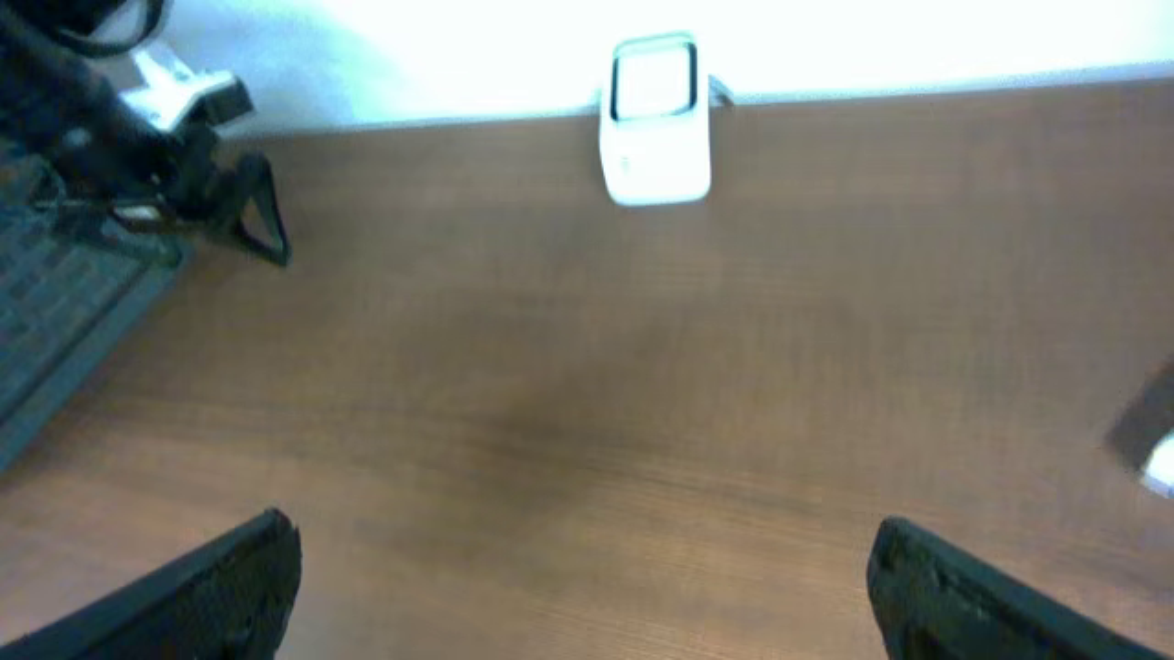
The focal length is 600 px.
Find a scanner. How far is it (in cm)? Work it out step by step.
Position in the image: (655, 120)
Endpoints: (651, 38), (656, 204)
Apparent size = sqrt((656 - 651)**2 + (204 - 38)**2) = 166 px
True size ~ 14.7 cm
Distance = focal length * true size / apparent size = 600 * 14.7 / 166 = 53.1 cm
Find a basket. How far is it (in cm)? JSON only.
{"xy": [44, 340], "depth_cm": 53.5}
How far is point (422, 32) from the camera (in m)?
0.627
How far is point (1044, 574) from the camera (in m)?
0.292
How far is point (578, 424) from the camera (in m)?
0.409
